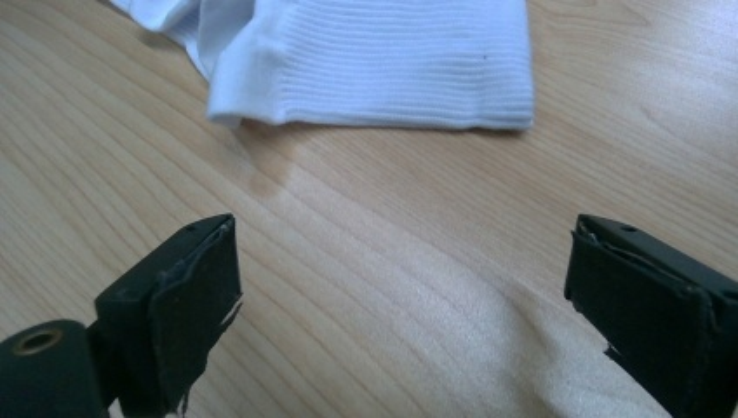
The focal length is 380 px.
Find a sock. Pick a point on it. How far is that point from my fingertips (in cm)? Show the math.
Where the fingertips would meet: pixel (398, 230), depth ≈ 11.2 cm
Sock: pixel (359, 63), depth ≈ 16.6 cm
Forward = object depth - fingertip depth = 16.6 - 11.2 = 5.4 cm
Right of the fingertips ≈ -1.3 cm
Down from the fingertips ≈ -7.0 cm
Straight-line distance = sqrt(forward^2 + right^2 + down^2) = sqrt(5.4^2 + (-1.3)^2 + (-7.0)^2) = 8.9 cm
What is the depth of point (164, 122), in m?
0.175
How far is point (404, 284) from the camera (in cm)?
12.9
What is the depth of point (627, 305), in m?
0.073
